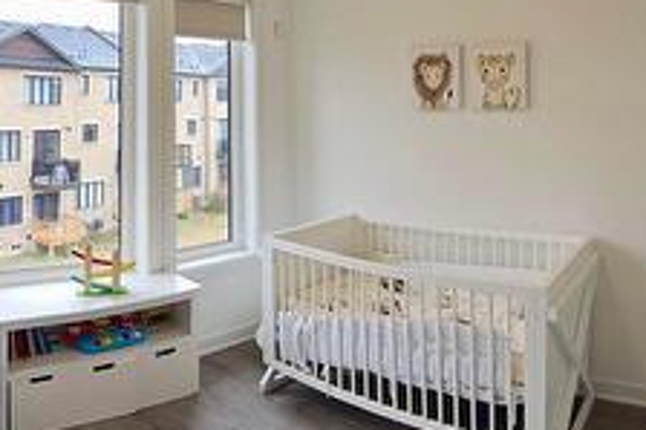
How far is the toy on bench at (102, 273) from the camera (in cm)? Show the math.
Edge pixels: (78, 267), (131, 267)
Physical span ≈ 25.6 cm
Apparent span = 131 − 78 = 53 px
Focal length ≈ 600 px
Depth = focal length × physical span / apparent span = 600 × 25.6 / 53 = 289.8 cm
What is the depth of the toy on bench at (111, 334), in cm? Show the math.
Edge pixels: (67, 341), (147, 329)
Physical span ≈ 37.7 cm
Apparent span = √((147 − 67)² + (341 − 329)²) = 81 px
Depth = focal length × physical span / apparent span = 600 × 37.7 / 81 = 279.3 cm
